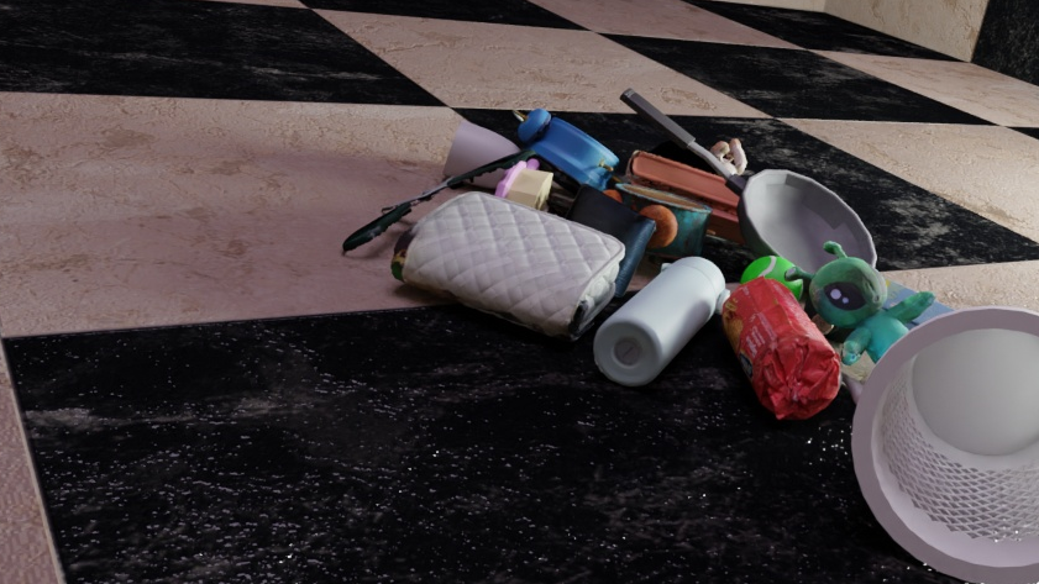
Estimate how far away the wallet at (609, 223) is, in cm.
117.6
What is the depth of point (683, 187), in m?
1.339
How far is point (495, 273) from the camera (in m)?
1.046
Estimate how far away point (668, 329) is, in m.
1.022
